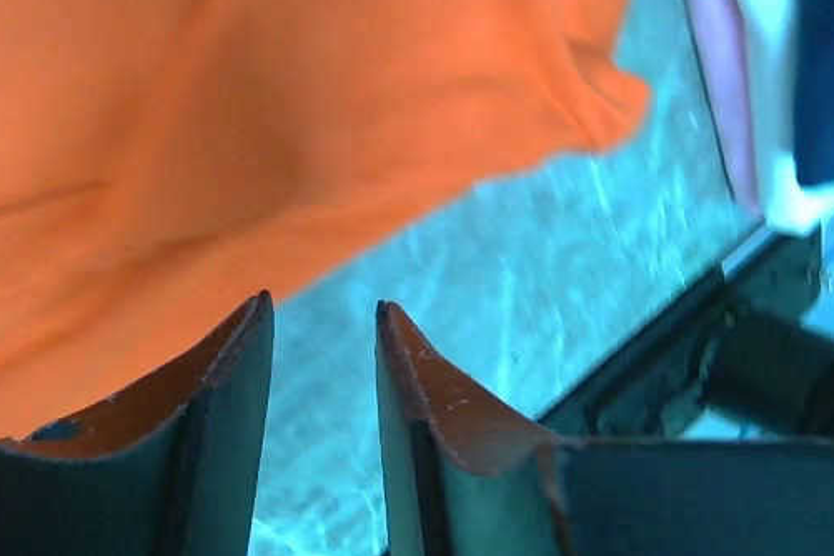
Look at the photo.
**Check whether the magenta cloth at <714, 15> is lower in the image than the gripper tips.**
No

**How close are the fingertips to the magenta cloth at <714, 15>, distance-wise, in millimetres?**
Around 240 mm

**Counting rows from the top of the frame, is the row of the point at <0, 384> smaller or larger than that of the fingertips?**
Larger

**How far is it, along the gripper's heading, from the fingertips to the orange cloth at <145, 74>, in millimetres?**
Around 68 mm

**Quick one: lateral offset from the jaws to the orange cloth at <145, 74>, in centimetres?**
Left 5.2 cm

